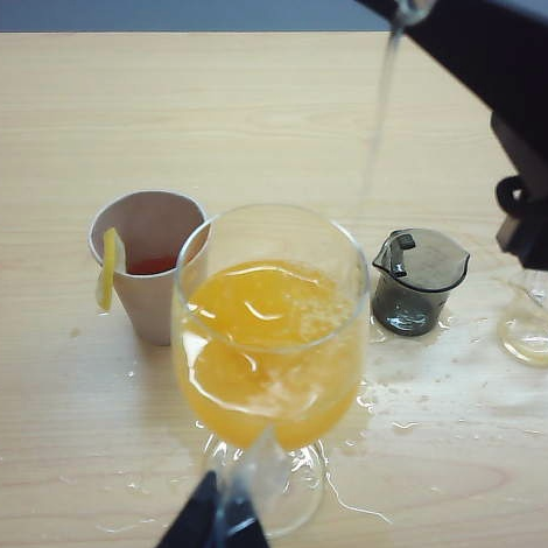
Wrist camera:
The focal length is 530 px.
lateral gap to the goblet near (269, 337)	right 0.7 cm
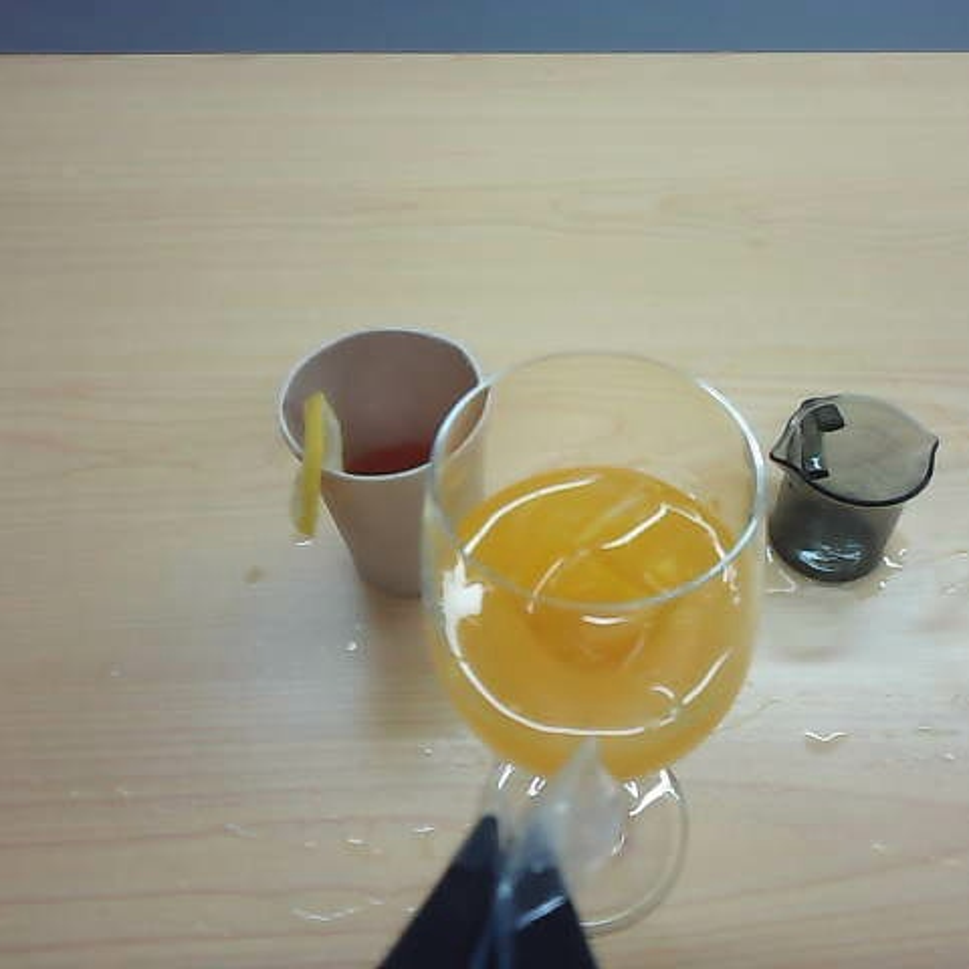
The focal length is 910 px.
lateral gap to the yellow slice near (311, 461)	left 8.6 cm
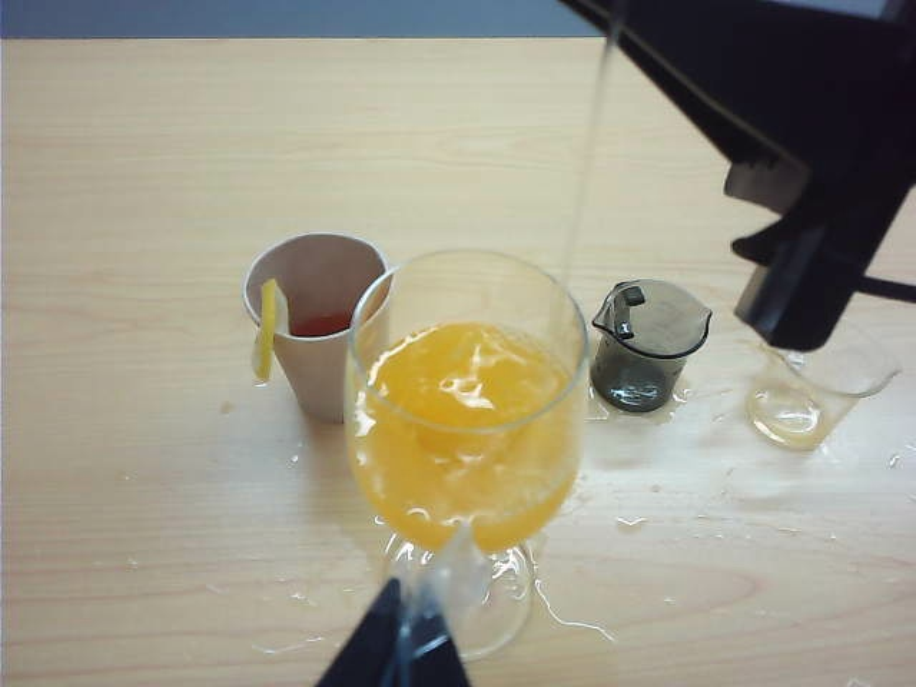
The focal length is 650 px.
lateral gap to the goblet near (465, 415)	right 0.7 cm
